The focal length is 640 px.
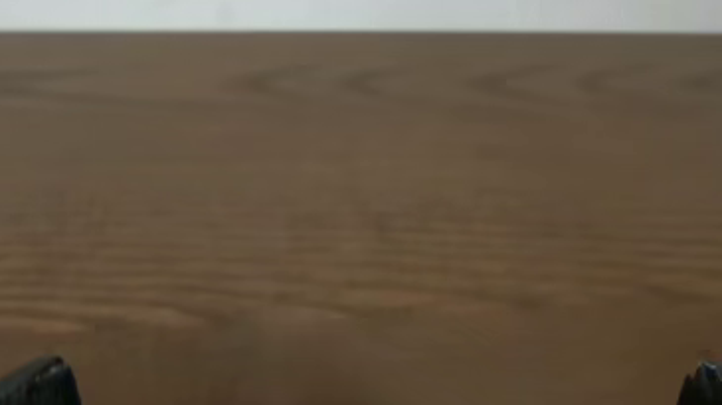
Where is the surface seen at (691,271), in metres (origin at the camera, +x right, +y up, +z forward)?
(0.196, -0.041, 0.374)

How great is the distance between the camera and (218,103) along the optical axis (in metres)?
0.504

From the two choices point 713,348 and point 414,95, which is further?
point 414,95

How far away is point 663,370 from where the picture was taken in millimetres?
320

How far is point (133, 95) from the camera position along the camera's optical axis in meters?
0.507

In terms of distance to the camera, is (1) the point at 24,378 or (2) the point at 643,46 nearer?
(1) the point at 24,378

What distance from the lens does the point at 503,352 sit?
0.327 meters

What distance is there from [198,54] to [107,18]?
97 millimetres

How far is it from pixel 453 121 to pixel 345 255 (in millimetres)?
171

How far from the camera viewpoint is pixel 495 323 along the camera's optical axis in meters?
0.341

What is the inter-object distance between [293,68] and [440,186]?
0.195 meters

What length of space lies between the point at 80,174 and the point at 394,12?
0.321m

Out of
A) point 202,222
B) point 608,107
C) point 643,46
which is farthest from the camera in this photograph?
point 643,46

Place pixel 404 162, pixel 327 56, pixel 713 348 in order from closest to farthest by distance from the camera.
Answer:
pixel 713 348
pixel 404 162
pixel 327 56

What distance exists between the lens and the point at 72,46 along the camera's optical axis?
0.569 m

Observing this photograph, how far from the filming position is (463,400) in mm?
305

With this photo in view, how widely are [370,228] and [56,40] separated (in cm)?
37.1

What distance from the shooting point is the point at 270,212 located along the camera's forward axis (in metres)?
0.405

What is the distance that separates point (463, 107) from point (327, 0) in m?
0.177

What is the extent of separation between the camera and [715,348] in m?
0.331

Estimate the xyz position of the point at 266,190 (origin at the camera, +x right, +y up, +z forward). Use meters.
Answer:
(-0.062, 0.008, 0.422)

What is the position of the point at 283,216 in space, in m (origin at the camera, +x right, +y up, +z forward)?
(-0.047, -0.008, 0.402)

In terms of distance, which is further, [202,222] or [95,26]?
[95,26]
